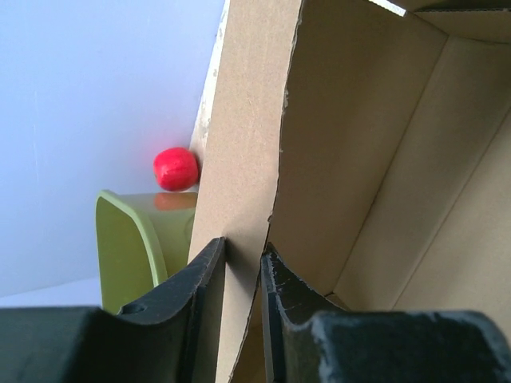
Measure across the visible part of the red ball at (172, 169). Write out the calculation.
True size ≈ 7.1 cm
Edges: (155, 174), (196, 164)
Size in pixels = √((196 - 155)² + (174 - 164)²) = 42 px
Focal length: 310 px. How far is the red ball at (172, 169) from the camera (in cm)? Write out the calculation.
Depth = focal length × true size / size in pixels = 310 × 7.1 / 42 = 52.4 cm
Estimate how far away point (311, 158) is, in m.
0.210
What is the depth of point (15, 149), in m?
0.428
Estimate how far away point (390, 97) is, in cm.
22.1
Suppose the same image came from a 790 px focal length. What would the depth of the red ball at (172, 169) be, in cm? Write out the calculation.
Depth = focal length × true size / size in pixels = 790 × 7.1 / 42 = 133.5 cm
